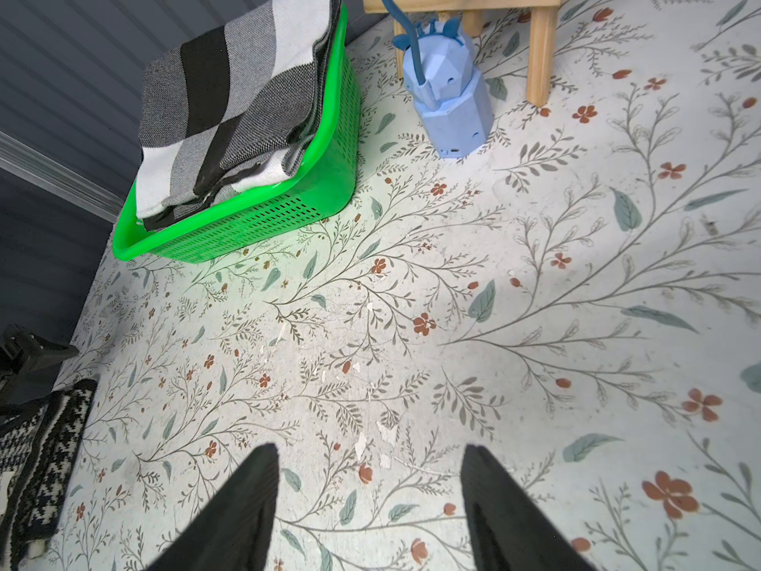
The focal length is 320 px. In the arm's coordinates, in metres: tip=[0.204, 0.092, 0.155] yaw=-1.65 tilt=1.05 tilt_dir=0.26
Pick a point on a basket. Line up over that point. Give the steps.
Basket: pixel (232, 229)
Where the gripper would land: (493, 465)
Gap right in the picture ≈ -0.255 m
Gap up in the picture ≈ 0.234 m
Picture right, in the arm's axes = (cos(yaw), sin(yaw)) = (cos(-1.65), sin(-1.65)) = (-0.079, -0.997)
Picture up, in the arm's axes = (-sin(yaw), cos(yaw)) = (0.997, -0.079)
Move = gap right · picture right + gap up · picture up = -0.255 · (-0.079, -0.997) + 0.234 · (0.997, -0.079) = (0.253, 0.236) m
Target = tip + move = (0.204, 0.092) + (0.253, 0.236) = (0.457, 0.328) m
Length of the move = √(0.253² + 0.236²) = 0.346 m
Lined up to begin with (within 0.02 m)? 0.346 ≥ 0.02, so no
